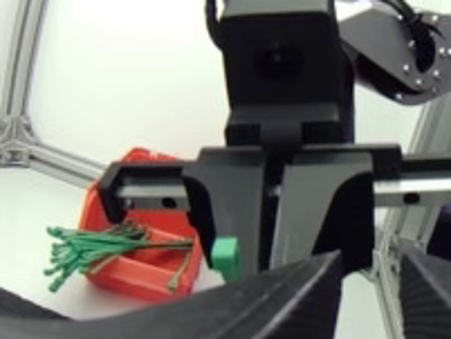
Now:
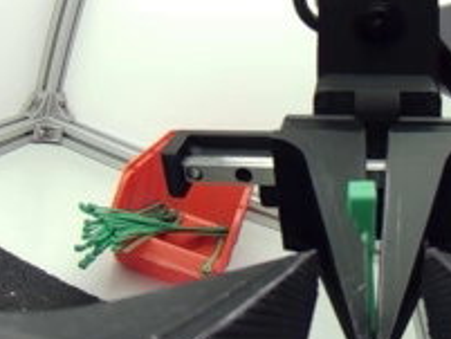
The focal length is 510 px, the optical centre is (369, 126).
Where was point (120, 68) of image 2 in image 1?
[81, 88]
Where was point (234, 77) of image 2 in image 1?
[193, 90]
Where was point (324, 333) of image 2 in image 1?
out of view
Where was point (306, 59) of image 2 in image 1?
hidden
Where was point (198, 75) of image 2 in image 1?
[158, 90]
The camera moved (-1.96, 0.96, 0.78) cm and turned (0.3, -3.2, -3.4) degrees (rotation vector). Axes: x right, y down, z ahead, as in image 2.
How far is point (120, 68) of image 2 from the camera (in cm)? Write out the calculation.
Match in image 1: (81, 88)
Lens distortion: too large to triangulate
Depth by eye ≈ 79.3 cm
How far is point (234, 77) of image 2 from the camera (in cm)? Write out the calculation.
Match in image 1: (193, 90)
Lens distortion: too large to triangulate
Depth by eye ≈ 80.4 cm
